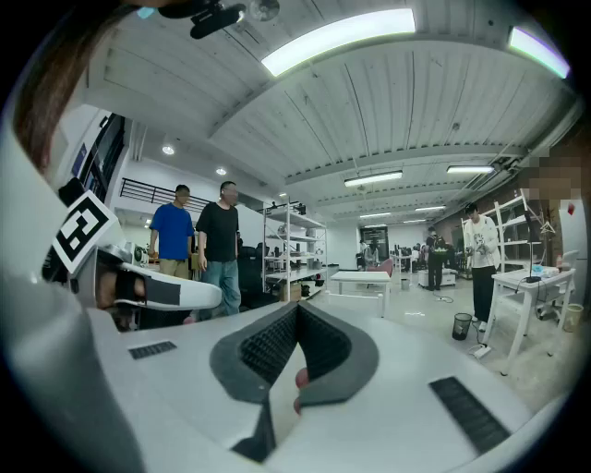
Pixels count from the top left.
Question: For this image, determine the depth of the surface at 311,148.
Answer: 91.3 in

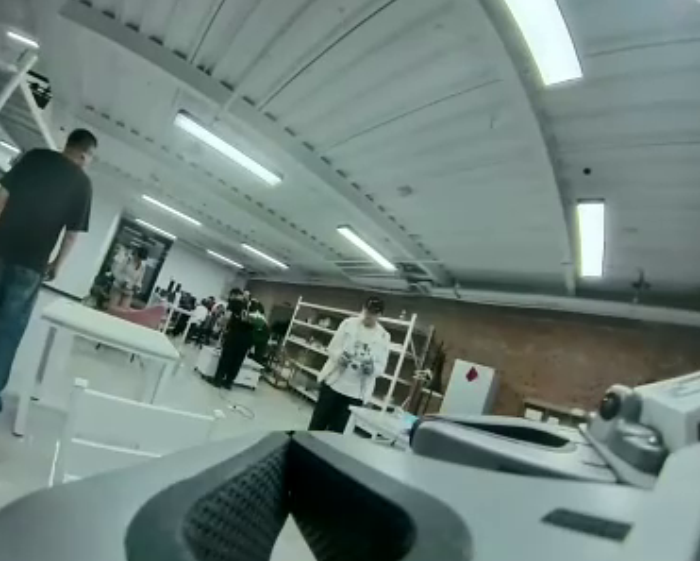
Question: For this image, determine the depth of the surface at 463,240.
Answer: 145.4 in

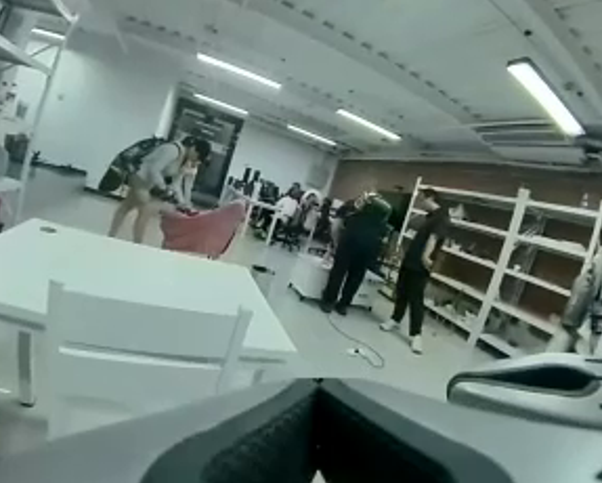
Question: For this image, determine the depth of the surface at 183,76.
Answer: 188.6 in

